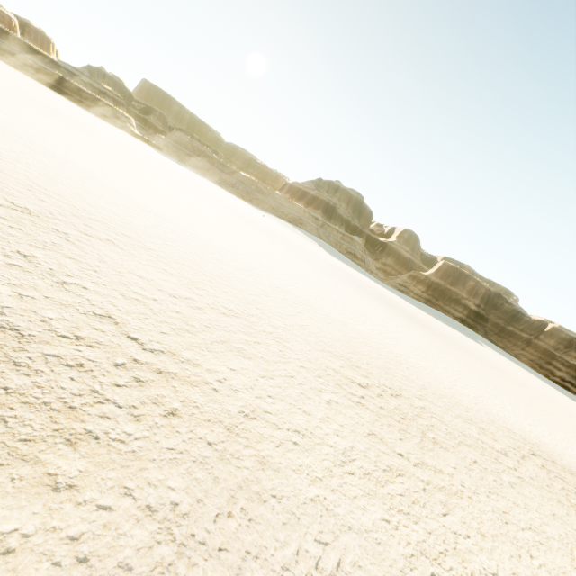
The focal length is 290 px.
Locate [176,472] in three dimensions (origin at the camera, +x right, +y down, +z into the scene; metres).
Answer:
(-0.80, 1.32, 2.06)

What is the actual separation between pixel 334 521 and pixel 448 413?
547 cm

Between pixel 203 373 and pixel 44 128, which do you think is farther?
pixel 44 128

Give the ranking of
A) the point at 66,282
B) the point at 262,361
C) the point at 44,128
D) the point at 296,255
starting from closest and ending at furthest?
the point at 66,282, the point at 262,361, the point at 44,128, the point at 296,255

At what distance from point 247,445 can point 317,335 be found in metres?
4.25

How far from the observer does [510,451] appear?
6531mm

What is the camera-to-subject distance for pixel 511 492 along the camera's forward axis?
4.63 m

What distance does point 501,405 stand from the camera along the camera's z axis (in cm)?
1102

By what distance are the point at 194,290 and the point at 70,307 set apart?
2308 millimetres

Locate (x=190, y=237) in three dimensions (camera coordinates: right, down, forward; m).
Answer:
(-3.03, -1.58, 8.93)

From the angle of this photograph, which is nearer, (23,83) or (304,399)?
(304,399)

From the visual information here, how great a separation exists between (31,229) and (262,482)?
4561mm

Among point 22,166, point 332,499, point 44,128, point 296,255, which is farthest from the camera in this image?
point 296,255

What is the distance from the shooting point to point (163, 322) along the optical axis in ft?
12.3

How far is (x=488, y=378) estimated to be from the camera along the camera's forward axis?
53.5ft

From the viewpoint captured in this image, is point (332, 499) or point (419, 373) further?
point (419, 373)

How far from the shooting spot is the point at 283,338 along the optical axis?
17.8 ft

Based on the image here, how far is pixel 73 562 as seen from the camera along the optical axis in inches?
55.0

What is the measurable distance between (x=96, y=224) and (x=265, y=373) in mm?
4550

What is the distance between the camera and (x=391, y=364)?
7863 mm

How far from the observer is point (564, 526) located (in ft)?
14.9

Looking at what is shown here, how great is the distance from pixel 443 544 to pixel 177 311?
13.2 ft

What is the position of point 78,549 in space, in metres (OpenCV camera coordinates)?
(-1.05, 1.31, 1.45)
